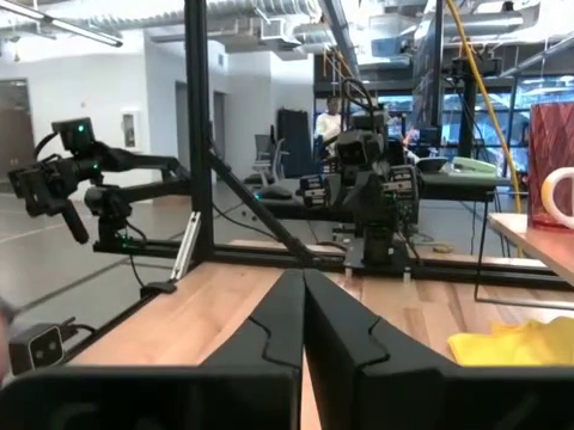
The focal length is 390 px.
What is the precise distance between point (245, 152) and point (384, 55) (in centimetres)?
217.6

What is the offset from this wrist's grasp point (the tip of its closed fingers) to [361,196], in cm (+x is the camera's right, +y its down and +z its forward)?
(10.4, -4.7, 46.7)

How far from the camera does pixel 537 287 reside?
0.690 m

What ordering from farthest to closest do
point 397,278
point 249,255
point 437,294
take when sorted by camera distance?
point 249,255 → point 397,278 → point 437,294

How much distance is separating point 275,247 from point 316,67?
4797 mm

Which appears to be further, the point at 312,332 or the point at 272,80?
the point at 272,80

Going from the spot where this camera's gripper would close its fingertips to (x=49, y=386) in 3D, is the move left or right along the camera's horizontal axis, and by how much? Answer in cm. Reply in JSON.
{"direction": "left", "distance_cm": 2.7}

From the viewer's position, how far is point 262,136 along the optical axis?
5.289m

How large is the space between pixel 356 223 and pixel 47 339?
55.5cm

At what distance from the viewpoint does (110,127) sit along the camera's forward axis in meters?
4.955

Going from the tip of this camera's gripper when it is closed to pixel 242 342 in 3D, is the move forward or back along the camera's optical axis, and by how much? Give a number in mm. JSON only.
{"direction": "back", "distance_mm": 44}

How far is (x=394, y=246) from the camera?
79.7 centimetres

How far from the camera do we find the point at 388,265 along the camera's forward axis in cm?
74.2

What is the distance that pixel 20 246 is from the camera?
3.556 m

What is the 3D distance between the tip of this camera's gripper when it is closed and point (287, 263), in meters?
0.680

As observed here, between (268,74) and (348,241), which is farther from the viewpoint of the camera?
(268,74)

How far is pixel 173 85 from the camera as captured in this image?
5348mm

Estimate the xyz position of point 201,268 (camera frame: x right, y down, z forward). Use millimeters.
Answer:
(-174, 108, 780)

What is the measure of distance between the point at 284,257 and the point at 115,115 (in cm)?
489.1

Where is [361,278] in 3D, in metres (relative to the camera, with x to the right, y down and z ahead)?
(0.139, 0.119, 0.729)

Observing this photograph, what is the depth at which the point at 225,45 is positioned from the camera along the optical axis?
5.136 m

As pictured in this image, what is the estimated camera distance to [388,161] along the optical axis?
0.654 metres

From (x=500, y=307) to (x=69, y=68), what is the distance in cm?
555.9

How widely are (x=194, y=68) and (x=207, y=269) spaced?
0.393 meters

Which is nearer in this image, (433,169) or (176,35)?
(433,169)

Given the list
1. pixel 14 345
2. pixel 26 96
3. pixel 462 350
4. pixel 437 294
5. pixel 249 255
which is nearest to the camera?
pixel 14 345

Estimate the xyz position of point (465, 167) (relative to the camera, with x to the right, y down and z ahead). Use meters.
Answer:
(0.517, -0.137, 1.143)
